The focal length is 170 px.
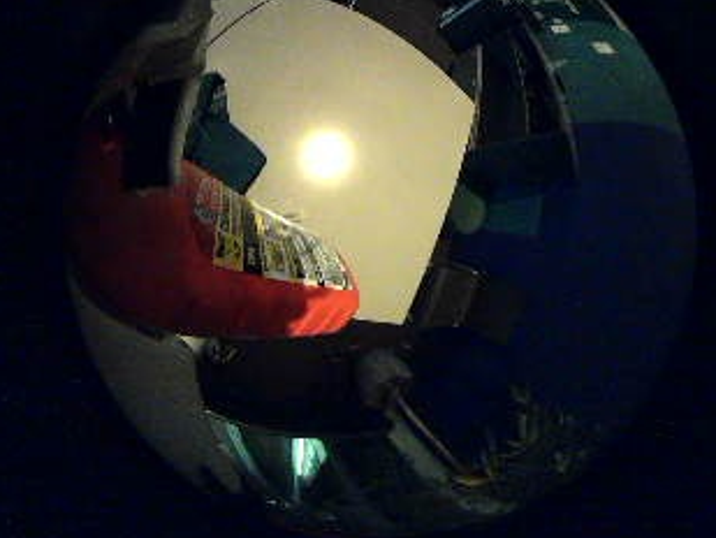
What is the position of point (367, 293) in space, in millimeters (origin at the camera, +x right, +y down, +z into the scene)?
(22, 61, 440)

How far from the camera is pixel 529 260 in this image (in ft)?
2.74

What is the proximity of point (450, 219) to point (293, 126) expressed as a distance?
3.579ft

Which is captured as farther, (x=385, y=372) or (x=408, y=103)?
(x=385, y=372)

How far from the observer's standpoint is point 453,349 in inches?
54.84

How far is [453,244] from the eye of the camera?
58.08 inches

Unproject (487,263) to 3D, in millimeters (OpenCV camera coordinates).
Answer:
(1011, 2, 1147)

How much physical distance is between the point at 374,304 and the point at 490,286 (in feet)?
3.82

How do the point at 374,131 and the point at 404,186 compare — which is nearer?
the point at 374,131

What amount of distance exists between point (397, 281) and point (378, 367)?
4.676ft

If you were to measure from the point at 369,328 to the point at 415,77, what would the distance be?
1.80 m

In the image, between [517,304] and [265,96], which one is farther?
[517,304]

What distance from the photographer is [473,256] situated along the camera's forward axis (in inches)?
49.82

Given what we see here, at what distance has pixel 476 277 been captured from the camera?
3.923ft

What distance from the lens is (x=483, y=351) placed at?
112.4 cm

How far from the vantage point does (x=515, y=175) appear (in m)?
0.72

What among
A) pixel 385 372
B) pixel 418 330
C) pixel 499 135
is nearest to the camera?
pixel 499 135

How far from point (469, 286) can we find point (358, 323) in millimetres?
1010

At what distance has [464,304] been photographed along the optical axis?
1227mm

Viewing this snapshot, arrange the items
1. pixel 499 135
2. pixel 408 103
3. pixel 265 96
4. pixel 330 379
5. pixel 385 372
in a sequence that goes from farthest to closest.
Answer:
pixel 330 379 → pixel 385 372 → pixel 499 135 → pixel 408 103 → pixel 265 96

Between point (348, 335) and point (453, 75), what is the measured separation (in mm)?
2819

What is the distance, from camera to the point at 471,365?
3.929 ft

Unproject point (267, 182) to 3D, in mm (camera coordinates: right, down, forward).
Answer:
(-182, -157, 291)
